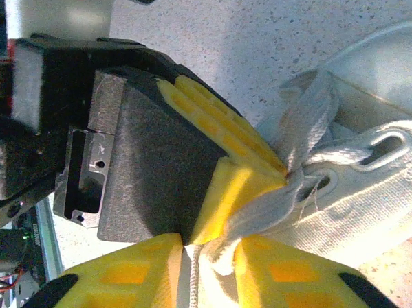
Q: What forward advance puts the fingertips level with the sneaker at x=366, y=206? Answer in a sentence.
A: Looking down the gripper's axis, the fingertips are behind the sneaker at x=366, y=206 by 1.8cm.
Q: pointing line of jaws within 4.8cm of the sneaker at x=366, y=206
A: No
